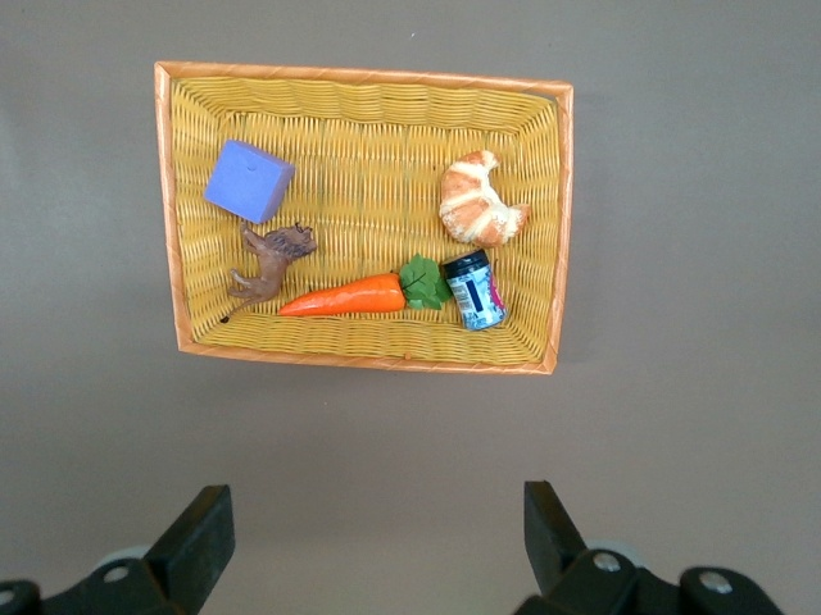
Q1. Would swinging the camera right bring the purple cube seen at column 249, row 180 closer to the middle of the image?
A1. no

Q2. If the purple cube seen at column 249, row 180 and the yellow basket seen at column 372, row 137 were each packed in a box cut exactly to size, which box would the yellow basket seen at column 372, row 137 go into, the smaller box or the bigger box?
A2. the bigger box

